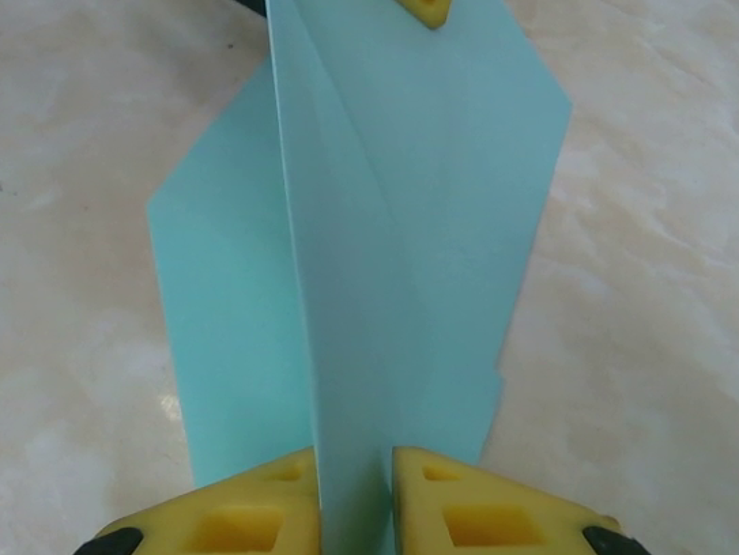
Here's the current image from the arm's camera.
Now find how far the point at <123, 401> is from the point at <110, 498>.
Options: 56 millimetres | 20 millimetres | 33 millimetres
20 millimetres
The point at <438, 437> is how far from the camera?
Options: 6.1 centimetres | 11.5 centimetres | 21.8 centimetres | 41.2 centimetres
11.5 centimetres
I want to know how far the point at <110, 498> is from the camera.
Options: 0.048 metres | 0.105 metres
0.105 metres
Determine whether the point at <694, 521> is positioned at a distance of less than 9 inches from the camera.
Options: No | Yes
Yes
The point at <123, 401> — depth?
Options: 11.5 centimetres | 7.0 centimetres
11.5 centimetres
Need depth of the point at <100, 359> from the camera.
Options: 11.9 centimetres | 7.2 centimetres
11.9 centimetres
